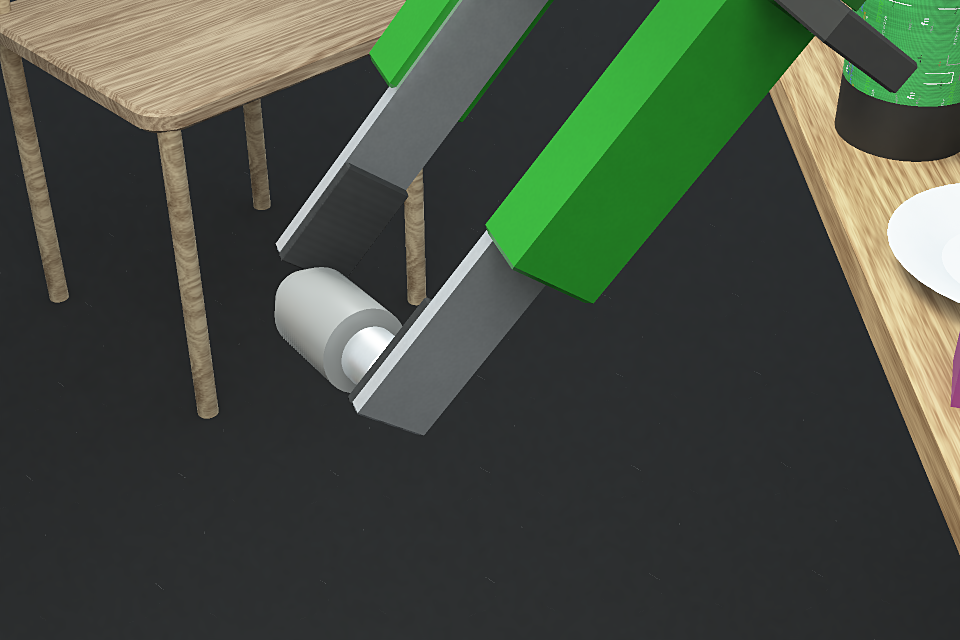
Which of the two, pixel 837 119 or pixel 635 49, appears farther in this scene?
pixel 837 119

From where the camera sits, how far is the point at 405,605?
5.526ft

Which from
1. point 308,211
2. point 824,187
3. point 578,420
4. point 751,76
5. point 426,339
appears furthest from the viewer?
point 578,420

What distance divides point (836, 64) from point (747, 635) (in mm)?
796

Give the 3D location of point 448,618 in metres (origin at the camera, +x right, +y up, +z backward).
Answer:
(-0.036, -0.341, -1.668)

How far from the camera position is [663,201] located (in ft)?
0.84

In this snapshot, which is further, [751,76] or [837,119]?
[837,119]

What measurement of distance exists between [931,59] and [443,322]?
0.72m

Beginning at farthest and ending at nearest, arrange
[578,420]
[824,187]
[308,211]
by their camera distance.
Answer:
[578,420] → [824,187] → [308,211]

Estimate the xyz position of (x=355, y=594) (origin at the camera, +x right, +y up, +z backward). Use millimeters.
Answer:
(-145, -319, -1698)

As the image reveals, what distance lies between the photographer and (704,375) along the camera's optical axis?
2.04 m

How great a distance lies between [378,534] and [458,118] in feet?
4.94

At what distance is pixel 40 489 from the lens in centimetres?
184.6

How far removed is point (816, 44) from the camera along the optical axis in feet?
3.59

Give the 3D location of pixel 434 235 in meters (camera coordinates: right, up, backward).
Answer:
(-0.073, 0.135, -2.333)

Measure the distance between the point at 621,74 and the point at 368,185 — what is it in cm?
7.9

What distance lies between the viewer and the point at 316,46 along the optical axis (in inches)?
72.22

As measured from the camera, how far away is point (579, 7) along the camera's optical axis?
306.0 cm

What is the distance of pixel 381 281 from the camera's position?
7.306 ft

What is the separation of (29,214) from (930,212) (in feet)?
5.97

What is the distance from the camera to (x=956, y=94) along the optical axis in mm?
924

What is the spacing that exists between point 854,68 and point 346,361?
727 millimetres
